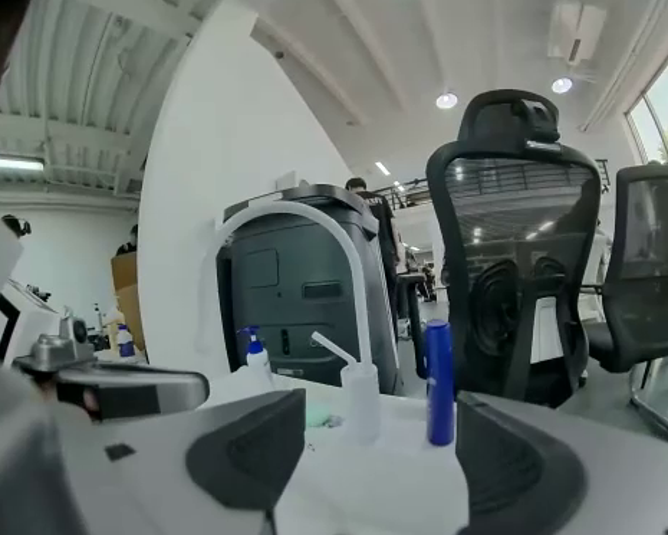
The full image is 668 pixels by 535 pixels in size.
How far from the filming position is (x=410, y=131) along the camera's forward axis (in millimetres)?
4619

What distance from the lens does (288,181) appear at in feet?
7.249

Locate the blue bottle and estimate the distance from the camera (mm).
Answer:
(440,384), 223 mm

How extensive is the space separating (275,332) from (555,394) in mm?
875

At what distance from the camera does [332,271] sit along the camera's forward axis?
0.674 meters

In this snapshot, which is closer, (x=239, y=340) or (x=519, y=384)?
(x=519, y=384)

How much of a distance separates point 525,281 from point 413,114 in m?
5.620

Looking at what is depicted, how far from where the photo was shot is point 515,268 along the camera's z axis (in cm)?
42.9

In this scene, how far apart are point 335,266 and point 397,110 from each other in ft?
18.251

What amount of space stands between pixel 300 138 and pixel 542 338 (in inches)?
118.90

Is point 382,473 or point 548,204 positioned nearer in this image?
point 382,473

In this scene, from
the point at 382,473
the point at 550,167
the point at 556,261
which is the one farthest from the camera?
the point at 556,261

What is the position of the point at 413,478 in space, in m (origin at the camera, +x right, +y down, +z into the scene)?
(0.080, 0.245, 0.174)

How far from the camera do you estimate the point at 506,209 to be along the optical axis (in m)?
0.402

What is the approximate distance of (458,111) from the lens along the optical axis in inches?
157.90

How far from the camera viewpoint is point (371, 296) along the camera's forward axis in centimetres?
73.0

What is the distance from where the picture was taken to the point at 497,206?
0.407 meters

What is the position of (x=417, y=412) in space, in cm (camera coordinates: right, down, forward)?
(13.1, 24.2, 29.6)
